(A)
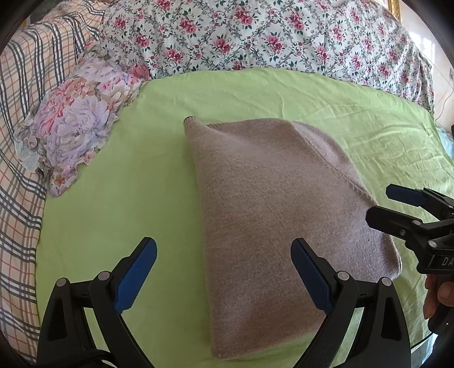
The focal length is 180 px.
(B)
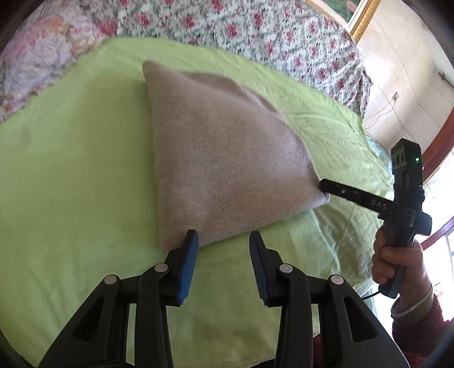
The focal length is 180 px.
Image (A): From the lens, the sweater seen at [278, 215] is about 15 cm away.
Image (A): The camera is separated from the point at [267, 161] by 19 cm.
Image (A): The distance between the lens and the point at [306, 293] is 12 cm.
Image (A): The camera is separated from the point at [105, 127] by 37 cm.
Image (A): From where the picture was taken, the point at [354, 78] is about 36 cm away.
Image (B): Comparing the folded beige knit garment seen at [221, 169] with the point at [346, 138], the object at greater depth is the point at [346, 138].
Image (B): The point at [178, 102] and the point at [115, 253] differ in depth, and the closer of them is the point at [115, 253].
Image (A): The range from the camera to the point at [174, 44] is 35 cm.
